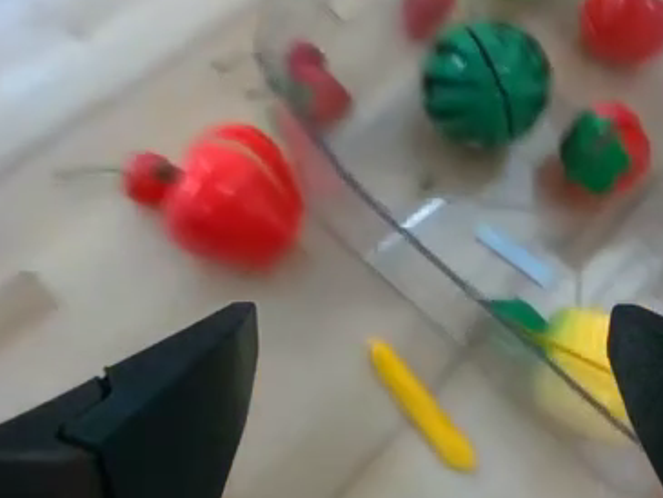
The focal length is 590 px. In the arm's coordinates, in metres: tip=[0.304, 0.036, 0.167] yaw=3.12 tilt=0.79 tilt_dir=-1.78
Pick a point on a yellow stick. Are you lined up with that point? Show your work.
Yellow stick: pixel (422, 408)
Where the gripper would land, going straight down: (338, 420)
Offset right in the image: about 0.036 m
Offset up in the image: about 0.005 m
Image right, in the arm's axes = (cos(yaw), sin(yaw)) = (cos(3.12), sin(3.12)) = (-1.000, 0.022)
Image up, in the arm's axes = (-sin(yaw), cos(yaw)) = (-0.022, -1.000)
Move = offset right * image right + offset up * image up = 0.036 * (-1.000, 0.022) + 0.005 * (-0.022, -1.000) = (-0.036, -0.004) m
Goal = tip + move = (0.304, 0.036) + (-0.036, -0.004) = (0.268, 0.032) m
Distance to move = sqrt((-0.036)^2 + (-0.004)^2) = 0.036 m
Lined up (within 0.02 m)? 0.036 >= 0.02, so no
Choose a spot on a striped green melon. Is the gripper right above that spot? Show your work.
Striped green melon: pixel (487, 80)
Where the gripper would land, going straight down: (338, 420)
Offset right in the image: about 0.056 m
Offset up in the image: about 0.141 m
Image right, in the arm's axes = (cos(yaw), sin(yaw)) = (cos(3.12), sin(3.12)) = (-1.000, 0.022)
Image up, in the arm's axes = (-sin(yaw), cos(yaw)) = (-0.022, -1.000)
Move = offset right * image right + offset up * image up = 0.056 * (-1.000, 0.022) + 0.141 * (-0.022, -1.000) = (-0.059, -0.140) m
Goal = tip + move = (0.304, 0.036) + (-0.059, -0.140) = (0.245, -0.104) m
Distance to move = sqrt((-0.059)^2 + (-0.140)^2) = 0.152 m
Lined up (within 0.02 m)? 0.152 >= 0.02, so no
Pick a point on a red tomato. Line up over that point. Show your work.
Red tomato: pixel (233, 191)
Where the gripper would land, going straight down: (338, 420)
Offset right in the image: about -0.051 m
Offset up in the image: about 0.082 m
Image right, in the arm's axes = (cos(yaw), sin(yaw)) = (cos(3.12), sin(3.12)) = (-1.000, 0.022)
Image up, in the arm's axes = (-sin(yaw), cos(yaw)) = (-0.022, -1.000)
Move = offset right * image right + offset up * image up = -0.051 * (-1.000, 0.022) + 0.082 * (-0.022, -1.000) = (0.049, -0.083) m
Goal = tip + move = (0.304, 0.036) + (0.049, -0.083) = (0.353, -0.047) m
Distance to move = sqrt(0.049^2 + (-0.083)^2) = 0.096 m
Lined up before the move (within 0.02 m)? 0.096 >= 0.02, so no
